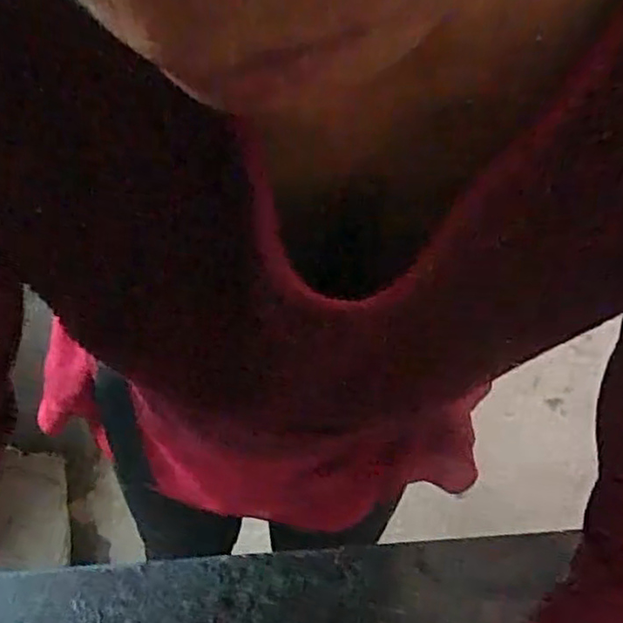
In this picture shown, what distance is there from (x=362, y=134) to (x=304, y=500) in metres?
0.426

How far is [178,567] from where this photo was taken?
1.310 feet

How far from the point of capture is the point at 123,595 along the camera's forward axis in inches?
14.79

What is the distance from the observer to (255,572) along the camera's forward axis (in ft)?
1.328

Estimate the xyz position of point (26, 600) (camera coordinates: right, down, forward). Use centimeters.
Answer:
(-17.3, 17.7, 36.2)

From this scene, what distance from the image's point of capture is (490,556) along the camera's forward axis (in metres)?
0.436

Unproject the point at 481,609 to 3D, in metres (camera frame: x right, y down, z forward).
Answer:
(0.096, 0.181, 0.410)

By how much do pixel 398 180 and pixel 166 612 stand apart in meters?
0.283

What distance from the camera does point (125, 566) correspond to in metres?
0.394

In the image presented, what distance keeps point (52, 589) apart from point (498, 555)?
278mm

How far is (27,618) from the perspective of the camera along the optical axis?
35.5cm

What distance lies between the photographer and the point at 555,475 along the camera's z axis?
4.582 feet

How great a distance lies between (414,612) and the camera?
404 millimetres

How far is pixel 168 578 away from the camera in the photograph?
15.42 inches

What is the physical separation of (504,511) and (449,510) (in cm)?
11.0

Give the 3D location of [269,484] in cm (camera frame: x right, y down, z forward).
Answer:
(-4.0, 15.2, 56.6)

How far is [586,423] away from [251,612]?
3.908ft
